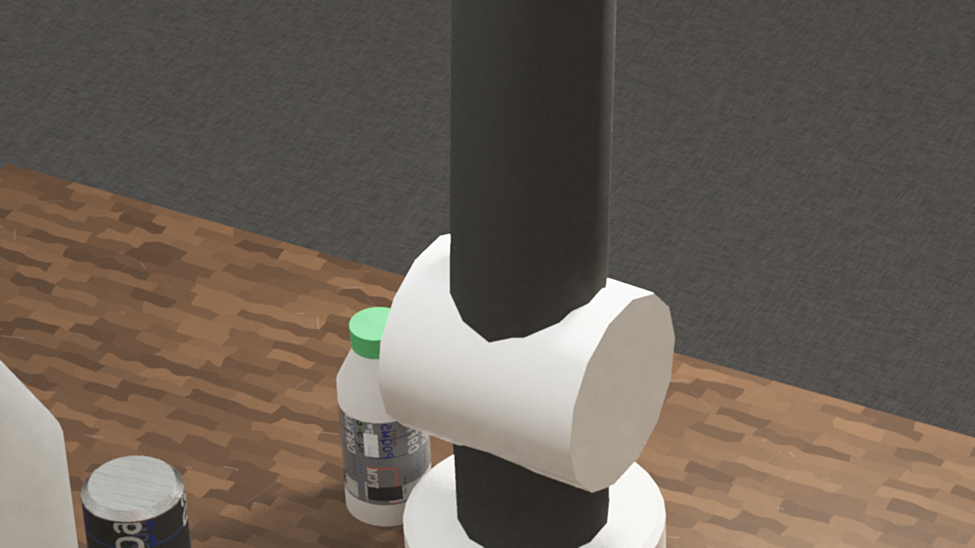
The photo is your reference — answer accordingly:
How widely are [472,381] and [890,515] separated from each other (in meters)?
0.282

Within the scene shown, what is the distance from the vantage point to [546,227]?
2.010 metres

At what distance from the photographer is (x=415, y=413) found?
6.855ft

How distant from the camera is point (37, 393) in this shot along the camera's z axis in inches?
91.31

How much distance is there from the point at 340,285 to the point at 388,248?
4.740ft

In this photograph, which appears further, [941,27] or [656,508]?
[941,27]

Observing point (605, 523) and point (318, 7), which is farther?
point (318, 7)

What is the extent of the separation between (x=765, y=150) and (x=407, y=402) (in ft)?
6.239

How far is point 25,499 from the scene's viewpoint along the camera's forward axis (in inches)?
73.78

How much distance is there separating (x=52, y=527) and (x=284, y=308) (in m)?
0.498

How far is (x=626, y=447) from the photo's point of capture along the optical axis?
2095mm

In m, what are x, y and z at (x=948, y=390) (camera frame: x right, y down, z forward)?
(0.420, 0.107, 3.620)

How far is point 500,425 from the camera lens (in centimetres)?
205.3

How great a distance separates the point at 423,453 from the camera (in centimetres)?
219.1

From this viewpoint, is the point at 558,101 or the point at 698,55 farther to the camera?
the point at 698,55

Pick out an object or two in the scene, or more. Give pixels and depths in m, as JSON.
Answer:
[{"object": "bottle", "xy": [374, 434], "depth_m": 2.169}]

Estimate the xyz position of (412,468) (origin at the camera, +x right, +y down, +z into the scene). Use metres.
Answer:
(-0.041, 0.107, 2.189)

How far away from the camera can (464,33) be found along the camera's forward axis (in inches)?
77.66
